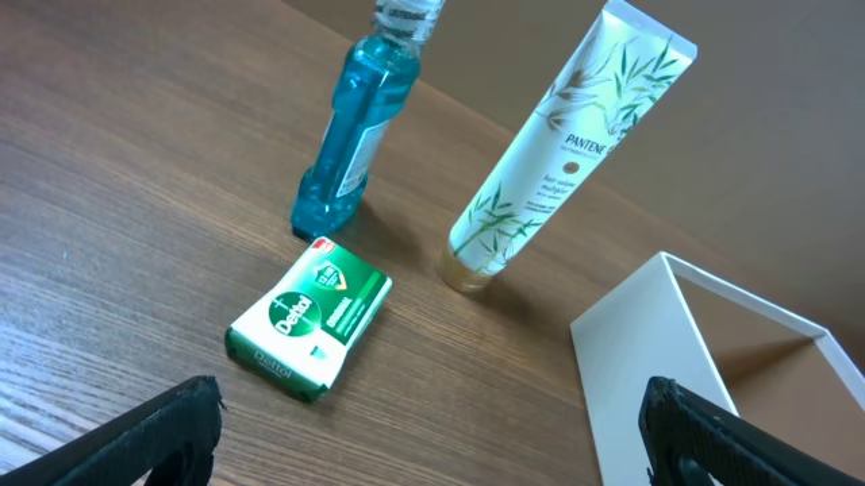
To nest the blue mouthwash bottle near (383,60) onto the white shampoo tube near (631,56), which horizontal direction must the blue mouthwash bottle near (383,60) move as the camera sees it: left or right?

right

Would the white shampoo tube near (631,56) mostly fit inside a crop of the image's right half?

yes

